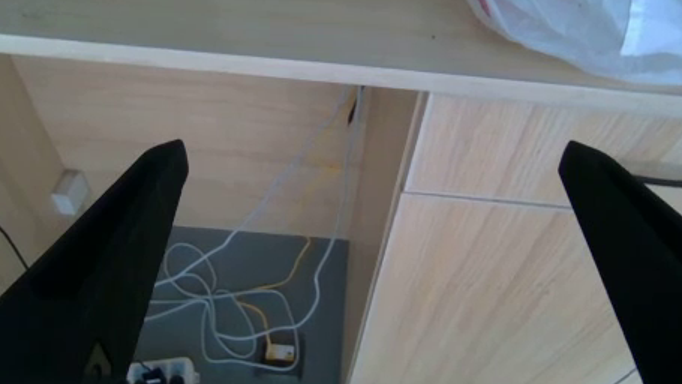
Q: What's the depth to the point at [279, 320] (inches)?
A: 48.4 in.
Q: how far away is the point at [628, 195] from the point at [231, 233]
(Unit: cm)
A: 131.0 cm.
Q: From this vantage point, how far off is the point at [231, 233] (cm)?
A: 136.2 cm.
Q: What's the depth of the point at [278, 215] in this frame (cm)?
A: 129.5 cm.
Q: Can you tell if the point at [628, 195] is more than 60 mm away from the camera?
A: Yes.
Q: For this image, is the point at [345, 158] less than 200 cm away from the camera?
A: Yes.
